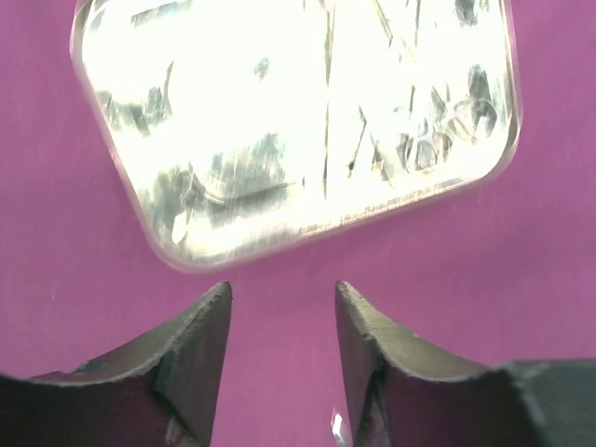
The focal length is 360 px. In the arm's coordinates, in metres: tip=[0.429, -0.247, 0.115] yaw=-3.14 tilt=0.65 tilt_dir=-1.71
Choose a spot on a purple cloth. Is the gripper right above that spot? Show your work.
Purple cloth: pixel (485, 269)
Going straight down, the gripper lands at: (274, 235)
Gap right in the image ≈ 0.154 m
Gap up in the image ≈ -0.028 m
Image right, in the arm's axes = (cos(yaw), sin(yaw)) = (cos(-3.14), sin(-3.14)) = (-1.000, -0.002)
Image up, in the arm's axes = (-sin(yaw), cos(yaw)) = (0.002, -1.000)
Move = gap right × image right + gap up × image up = 0.154 × (-1.000, -0.002) + (-0.028) × (0.002, -1.000) = (-0.154, 0.028) m
Target = tip + move = (0.429, -0.247) + (-0.154, 0.028) = (0.275, -0.219) m
Distance to move = √((-0.154)² + 0.028²) = 0.157 m
Lined up (within 0.02 m)? 0.157 ≥ 0.02, so no
